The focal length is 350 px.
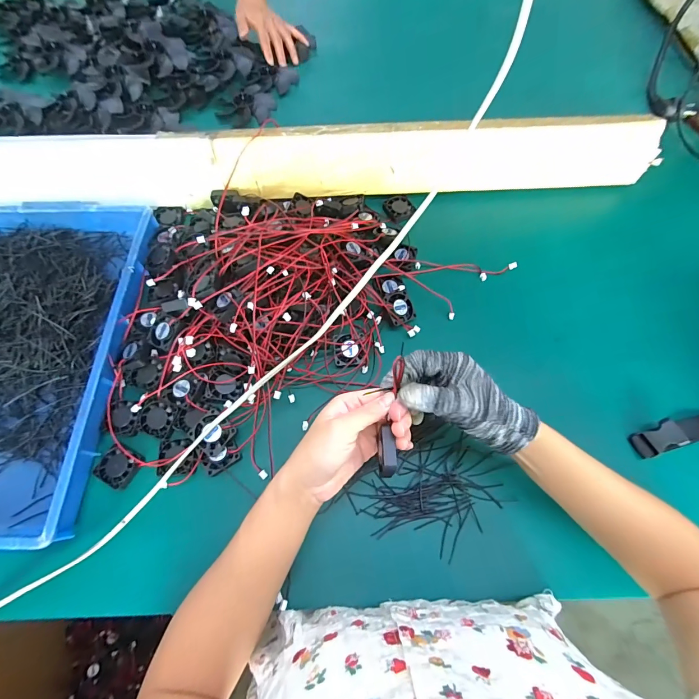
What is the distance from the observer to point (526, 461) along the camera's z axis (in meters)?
0.324

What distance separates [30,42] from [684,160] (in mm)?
1208

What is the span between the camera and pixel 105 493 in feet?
1.274

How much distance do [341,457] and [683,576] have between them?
0.295 m

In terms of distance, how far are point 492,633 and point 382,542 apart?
0.458 feet

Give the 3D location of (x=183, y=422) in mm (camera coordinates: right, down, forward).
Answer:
(-193, 85, 412)

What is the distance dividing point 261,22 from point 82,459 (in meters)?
0.796

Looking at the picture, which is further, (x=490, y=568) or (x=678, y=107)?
(x=678, y=107)

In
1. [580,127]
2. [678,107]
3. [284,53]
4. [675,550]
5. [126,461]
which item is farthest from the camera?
[284,53]

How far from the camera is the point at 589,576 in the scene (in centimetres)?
34.9

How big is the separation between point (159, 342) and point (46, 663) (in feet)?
2.886

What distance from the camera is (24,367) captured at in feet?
1.403

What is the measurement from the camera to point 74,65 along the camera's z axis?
2.219 ft

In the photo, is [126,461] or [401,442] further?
[126,461]

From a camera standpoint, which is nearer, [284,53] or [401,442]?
[401,442]

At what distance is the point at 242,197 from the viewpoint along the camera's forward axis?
51.1 cm

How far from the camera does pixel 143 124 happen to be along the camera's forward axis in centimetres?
61.7

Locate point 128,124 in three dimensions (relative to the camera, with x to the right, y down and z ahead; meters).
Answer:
(-0.382, -0.389, 0.612)

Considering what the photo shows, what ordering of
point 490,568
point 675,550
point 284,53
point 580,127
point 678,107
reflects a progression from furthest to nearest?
point 284,53, point 678,107, point 580,127, point 490,568, point 675,550

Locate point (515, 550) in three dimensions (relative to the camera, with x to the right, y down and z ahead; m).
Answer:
(0.171, 0.207, 0.365)

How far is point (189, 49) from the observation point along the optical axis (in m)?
0.701

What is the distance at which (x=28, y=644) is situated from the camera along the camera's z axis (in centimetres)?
74.3

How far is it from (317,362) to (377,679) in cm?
29.8
